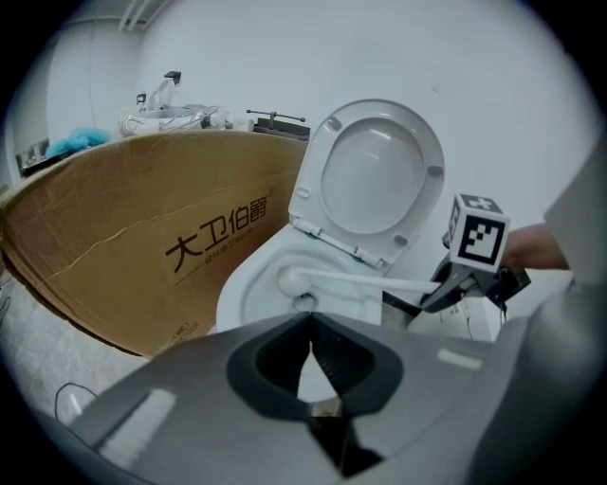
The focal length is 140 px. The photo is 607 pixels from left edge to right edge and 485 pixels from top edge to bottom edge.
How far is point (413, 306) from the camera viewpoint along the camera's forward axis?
2.426 ft

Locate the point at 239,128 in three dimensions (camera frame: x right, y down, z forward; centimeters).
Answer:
(-23.8, -40.3, 40.1)

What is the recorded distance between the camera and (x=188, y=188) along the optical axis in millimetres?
205

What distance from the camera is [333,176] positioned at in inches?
14.20

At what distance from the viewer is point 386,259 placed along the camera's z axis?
38.7 centimetres

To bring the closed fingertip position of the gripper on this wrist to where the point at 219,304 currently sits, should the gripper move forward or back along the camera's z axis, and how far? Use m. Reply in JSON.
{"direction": "forward", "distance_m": 0.119}

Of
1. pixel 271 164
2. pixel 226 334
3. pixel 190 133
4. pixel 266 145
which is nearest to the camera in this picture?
pixel 226 334

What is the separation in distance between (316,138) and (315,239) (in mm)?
290

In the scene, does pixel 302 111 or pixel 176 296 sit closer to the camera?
pixel 176 296

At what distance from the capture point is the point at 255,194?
0.406m

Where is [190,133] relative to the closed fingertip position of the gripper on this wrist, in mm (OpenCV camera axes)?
(-187, -221, 42)

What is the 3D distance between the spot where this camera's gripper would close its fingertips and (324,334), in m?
0.027

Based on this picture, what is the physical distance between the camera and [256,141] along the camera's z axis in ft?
0.957

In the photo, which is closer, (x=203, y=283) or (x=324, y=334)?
(x=324, y=334)

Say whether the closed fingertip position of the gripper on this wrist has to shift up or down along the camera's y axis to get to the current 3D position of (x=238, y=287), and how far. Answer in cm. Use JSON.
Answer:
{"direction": "down", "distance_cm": 4.0}

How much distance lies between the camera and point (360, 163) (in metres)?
0.324

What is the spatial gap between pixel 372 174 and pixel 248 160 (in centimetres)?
30.7

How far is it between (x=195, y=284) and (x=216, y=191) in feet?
0.811

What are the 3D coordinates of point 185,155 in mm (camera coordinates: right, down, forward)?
(-193, -138, 167)

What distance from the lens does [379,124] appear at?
261 mm

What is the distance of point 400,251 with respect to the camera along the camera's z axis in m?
0.360

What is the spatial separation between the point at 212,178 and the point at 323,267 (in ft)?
1.306

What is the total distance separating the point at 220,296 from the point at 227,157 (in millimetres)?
279

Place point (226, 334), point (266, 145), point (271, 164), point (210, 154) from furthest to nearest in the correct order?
point (271, 164) → point (266, 145) → point (210, 154) → point (226, 334)

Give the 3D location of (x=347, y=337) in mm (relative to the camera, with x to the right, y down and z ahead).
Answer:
(22, 51, 67)

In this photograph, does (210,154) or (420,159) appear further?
(420,159)

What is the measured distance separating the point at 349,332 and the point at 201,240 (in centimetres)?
34.9
